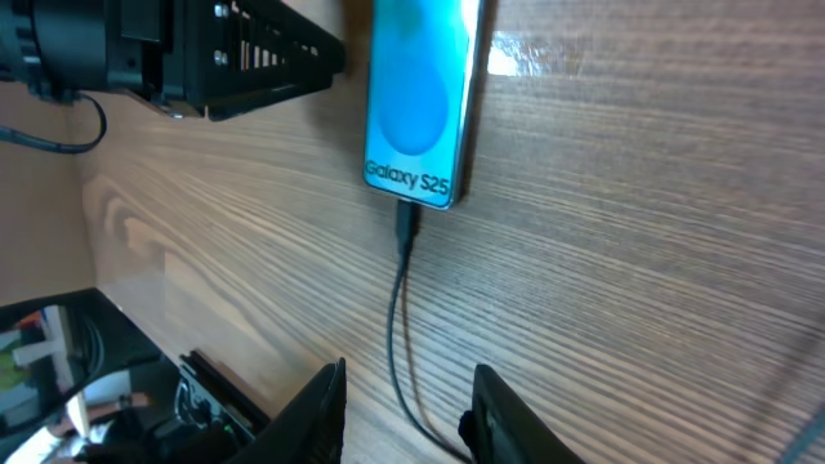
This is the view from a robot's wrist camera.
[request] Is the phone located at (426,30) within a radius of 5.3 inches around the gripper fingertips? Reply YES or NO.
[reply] NO.
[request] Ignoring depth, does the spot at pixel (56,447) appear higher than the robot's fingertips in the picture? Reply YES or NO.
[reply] NO.
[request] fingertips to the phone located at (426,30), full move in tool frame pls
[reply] Right: 0.3 inches, up: 3.0 inches, forward: 6.6 inches.
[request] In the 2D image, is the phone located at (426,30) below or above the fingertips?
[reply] Above.
